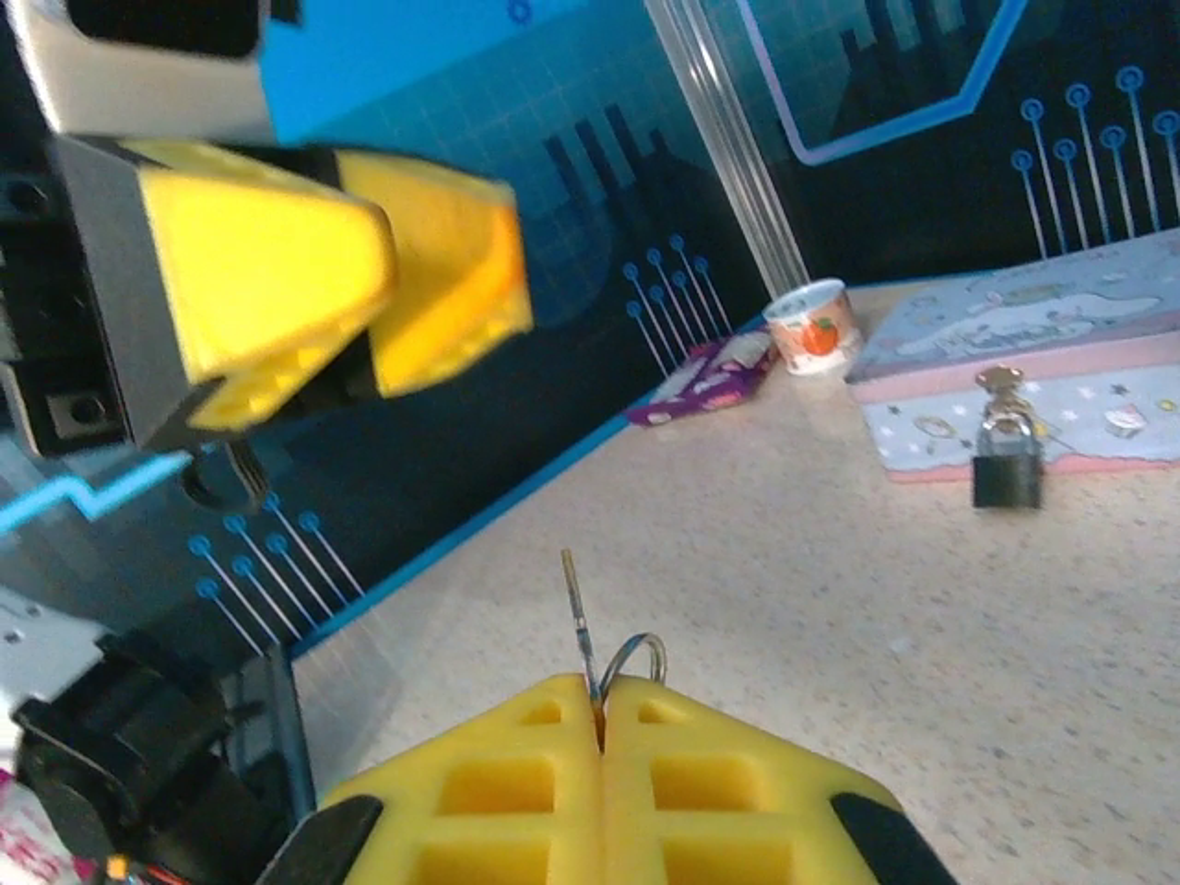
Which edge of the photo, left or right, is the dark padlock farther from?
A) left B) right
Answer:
A
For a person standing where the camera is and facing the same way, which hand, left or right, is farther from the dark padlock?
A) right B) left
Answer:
B
